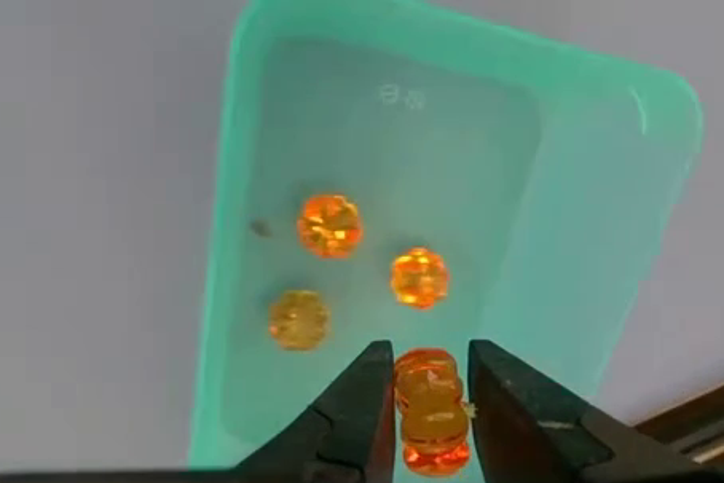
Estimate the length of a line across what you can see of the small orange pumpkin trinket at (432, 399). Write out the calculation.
Actual size: about 2.3 cm
Edge pixels: (426, 348), (441, 475)
Size in the image = sqrt((441 - 426)^2 + (475 - 348)^2) = 128 px
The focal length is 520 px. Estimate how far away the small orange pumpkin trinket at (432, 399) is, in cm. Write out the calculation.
Distance = focal length * actual size / size in the image = 520 * 2.3 / 128 = 9.3 cm
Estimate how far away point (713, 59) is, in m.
0.204
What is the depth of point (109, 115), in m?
0.163
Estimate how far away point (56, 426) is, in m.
0.197
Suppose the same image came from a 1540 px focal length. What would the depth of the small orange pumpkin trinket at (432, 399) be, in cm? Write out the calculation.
Distance = focal length * actual size / size in the image = 1540 * 2.3 / 128 = 27.7 cm
